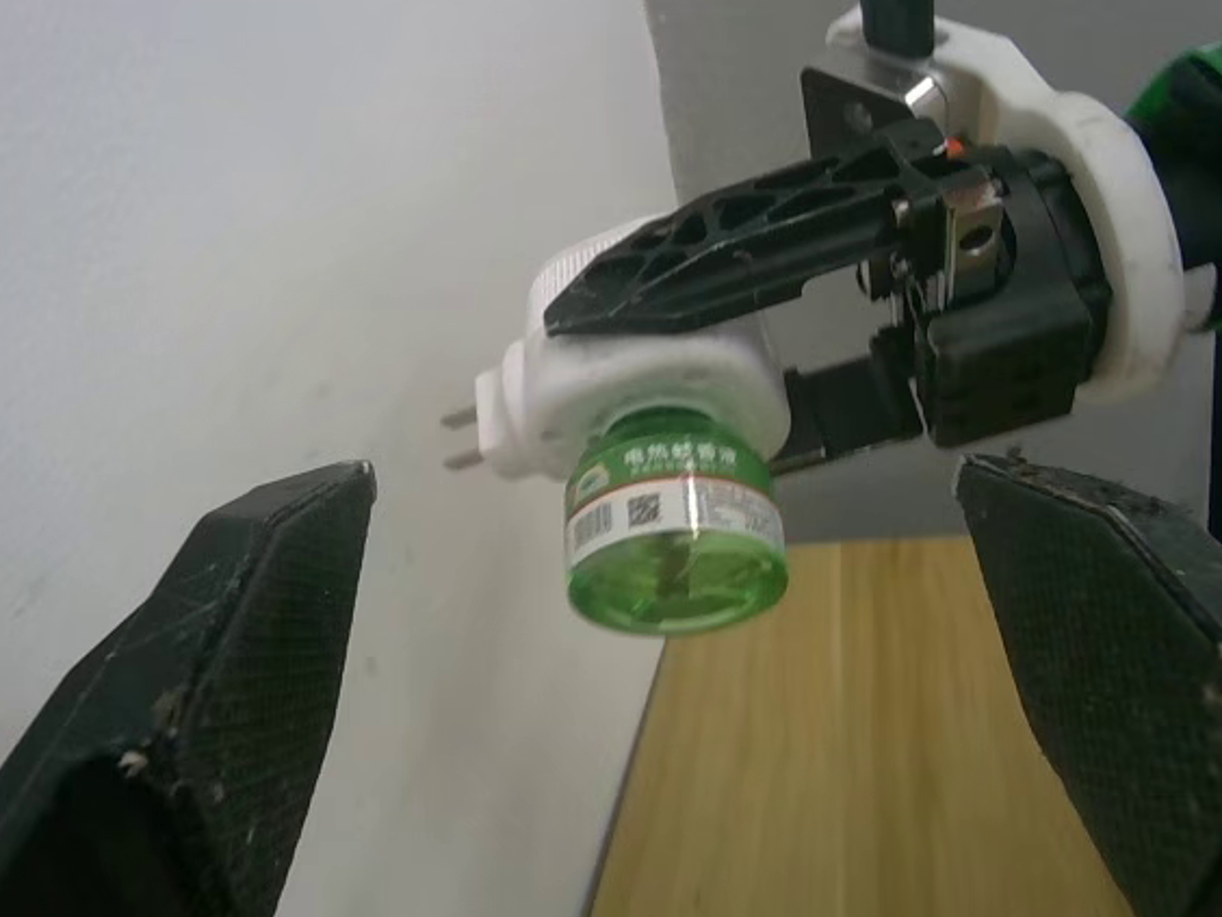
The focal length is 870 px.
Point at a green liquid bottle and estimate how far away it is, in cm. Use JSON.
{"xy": [674, 527], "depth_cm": 12.8}
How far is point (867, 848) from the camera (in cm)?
34.6
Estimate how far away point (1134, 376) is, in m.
0.150
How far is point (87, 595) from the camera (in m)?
0.162
